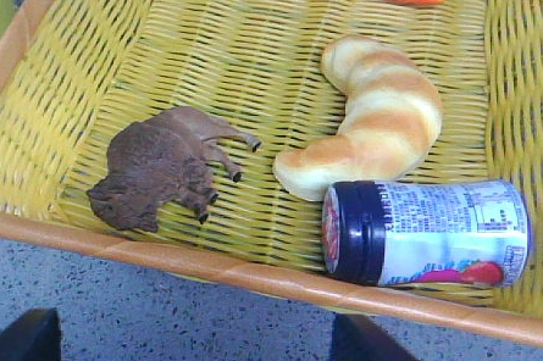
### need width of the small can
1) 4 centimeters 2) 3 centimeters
1

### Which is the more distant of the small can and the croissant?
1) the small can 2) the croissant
2

